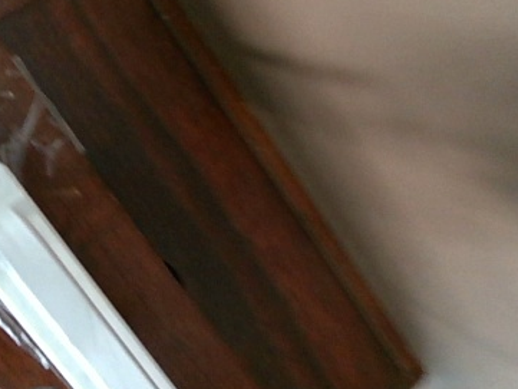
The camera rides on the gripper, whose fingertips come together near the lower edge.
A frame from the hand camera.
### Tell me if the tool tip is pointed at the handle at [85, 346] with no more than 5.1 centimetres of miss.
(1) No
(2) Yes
(2)

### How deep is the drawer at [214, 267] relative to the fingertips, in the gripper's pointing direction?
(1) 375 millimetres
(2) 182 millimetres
(2)

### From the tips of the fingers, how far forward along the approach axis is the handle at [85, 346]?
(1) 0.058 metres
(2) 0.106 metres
(1)

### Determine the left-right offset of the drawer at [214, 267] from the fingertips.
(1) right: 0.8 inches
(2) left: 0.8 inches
(1)

